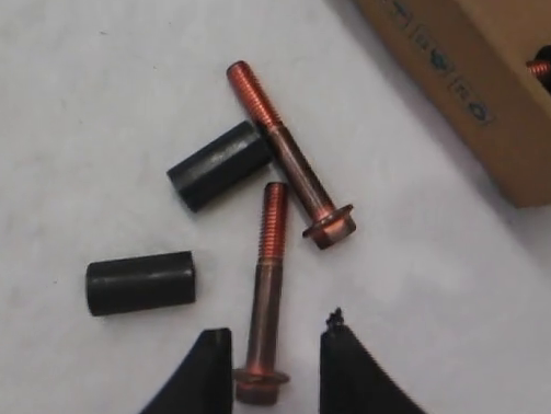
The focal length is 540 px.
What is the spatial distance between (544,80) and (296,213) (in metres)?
0.104

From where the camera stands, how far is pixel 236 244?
0.646 feet

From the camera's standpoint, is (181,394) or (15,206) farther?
(15,206)

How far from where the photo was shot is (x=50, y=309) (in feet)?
0.618

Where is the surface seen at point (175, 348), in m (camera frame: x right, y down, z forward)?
(-0.035, 0.050, 0.191)

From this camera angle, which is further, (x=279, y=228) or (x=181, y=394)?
(x=279, y=228)

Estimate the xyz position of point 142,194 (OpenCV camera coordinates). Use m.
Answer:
(-0.048, -0.005, 0.196)

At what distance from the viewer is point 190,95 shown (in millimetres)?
201

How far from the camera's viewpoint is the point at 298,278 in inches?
7.79

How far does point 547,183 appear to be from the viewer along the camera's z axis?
17.8cm

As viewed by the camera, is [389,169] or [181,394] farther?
[389,169]

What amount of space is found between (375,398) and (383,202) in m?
0.124

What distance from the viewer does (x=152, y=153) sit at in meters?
0.197

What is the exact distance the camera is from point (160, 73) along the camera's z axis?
0.201 m

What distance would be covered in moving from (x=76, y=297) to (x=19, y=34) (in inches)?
3.85

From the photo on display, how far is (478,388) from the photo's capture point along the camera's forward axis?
20.0 centimetres

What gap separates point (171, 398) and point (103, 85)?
0.463ft
